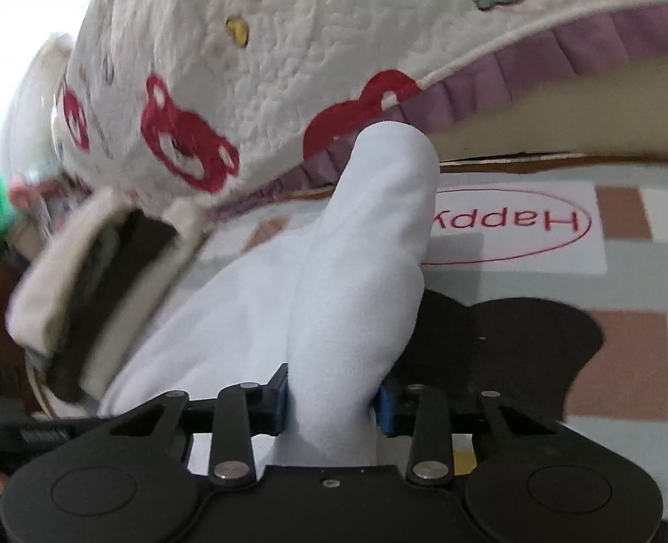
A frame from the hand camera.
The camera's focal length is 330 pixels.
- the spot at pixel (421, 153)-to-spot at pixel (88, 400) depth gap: 225 millimetres
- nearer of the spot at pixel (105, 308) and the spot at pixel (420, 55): The spot at pixel (420, 55)
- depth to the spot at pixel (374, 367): 120 millimetres
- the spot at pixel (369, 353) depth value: 122 millimetres
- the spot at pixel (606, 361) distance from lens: 146 millimetres
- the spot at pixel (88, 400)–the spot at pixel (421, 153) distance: 556 millimetres
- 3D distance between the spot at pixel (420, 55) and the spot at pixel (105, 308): 535 millimetres
